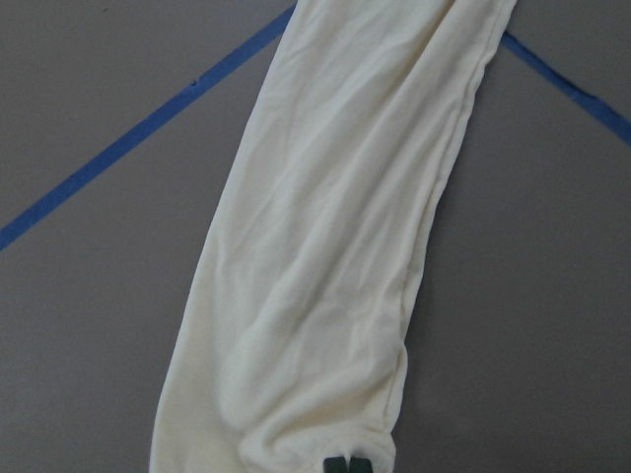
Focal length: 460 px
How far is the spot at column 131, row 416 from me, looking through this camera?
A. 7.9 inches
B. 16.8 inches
A
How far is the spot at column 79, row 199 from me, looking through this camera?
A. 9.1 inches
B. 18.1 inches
A
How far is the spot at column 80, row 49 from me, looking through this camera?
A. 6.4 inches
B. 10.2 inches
B
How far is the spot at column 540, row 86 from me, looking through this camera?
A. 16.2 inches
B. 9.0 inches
B
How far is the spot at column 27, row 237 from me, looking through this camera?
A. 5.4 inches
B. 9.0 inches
B
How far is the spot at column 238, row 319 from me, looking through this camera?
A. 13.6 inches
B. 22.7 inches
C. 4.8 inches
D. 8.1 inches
D
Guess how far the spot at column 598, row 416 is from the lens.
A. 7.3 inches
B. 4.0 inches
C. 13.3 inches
A
